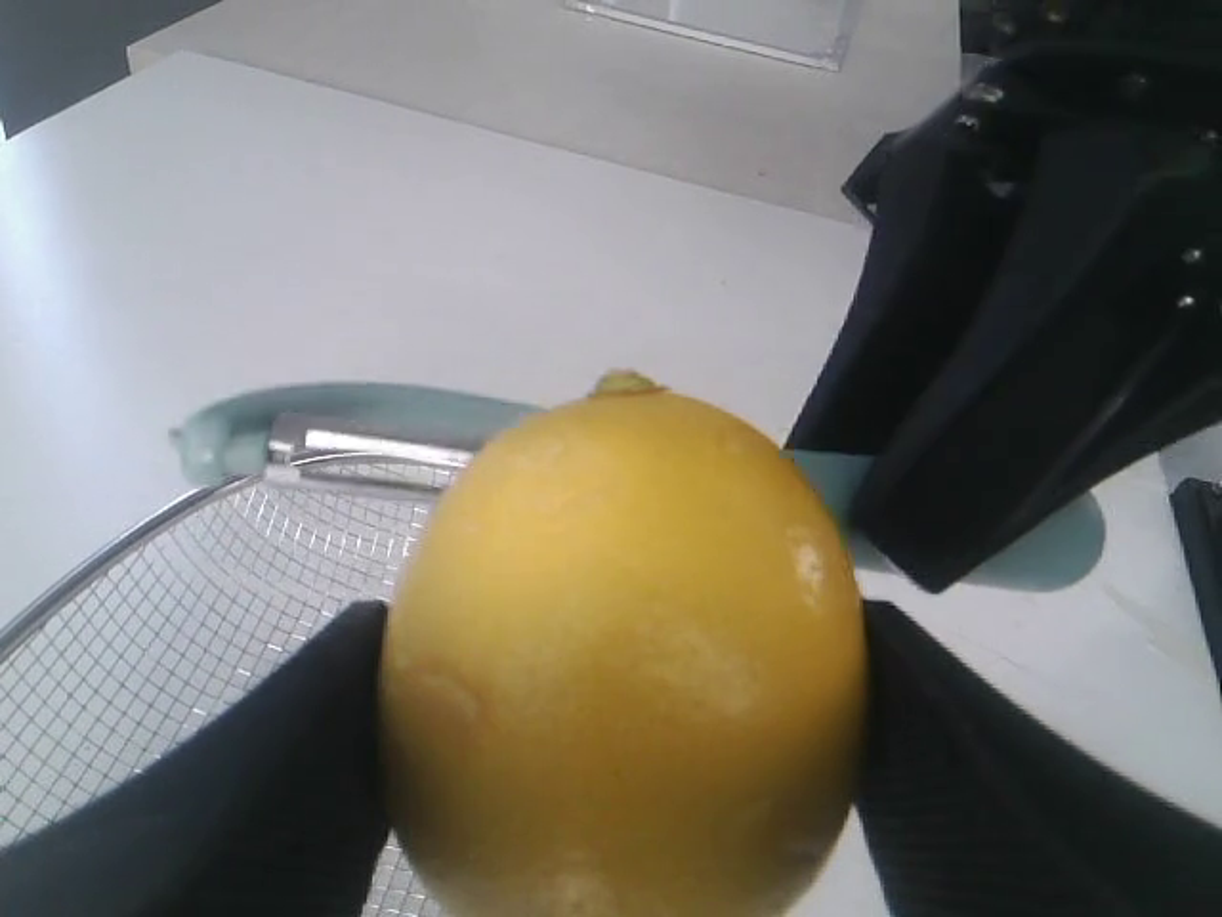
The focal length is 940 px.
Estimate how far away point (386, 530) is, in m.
0.398
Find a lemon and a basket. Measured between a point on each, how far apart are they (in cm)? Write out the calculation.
Lemon: at (625, 650), depth ≈ 8.9 cm
Basket: at (117, 667), depth ≈ 35.1 cm
Offset across the image ≈ 19.6 cm
Depth offset = 35.1 - 8.9 = 26.2 cm
Straight-line distance = sqrt(offset across the image^2 + depth offset^2) = sqrt(19.6^2 + 26.2^2) = 32.7 cm
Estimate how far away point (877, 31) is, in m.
1.078
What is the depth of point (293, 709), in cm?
8.8
